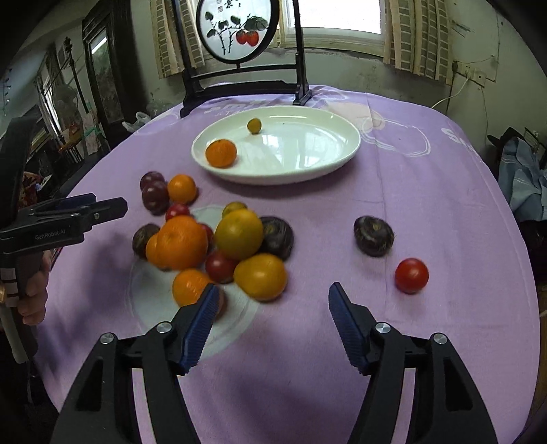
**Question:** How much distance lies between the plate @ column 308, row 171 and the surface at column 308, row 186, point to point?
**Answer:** 4.1 cm

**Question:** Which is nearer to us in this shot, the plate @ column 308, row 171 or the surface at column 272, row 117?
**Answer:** the plate @ column 308, row 171

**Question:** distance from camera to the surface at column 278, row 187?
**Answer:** 25.2 cm

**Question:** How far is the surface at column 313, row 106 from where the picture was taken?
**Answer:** 42.8 cm

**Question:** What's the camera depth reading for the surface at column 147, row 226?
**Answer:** 20.7 cm

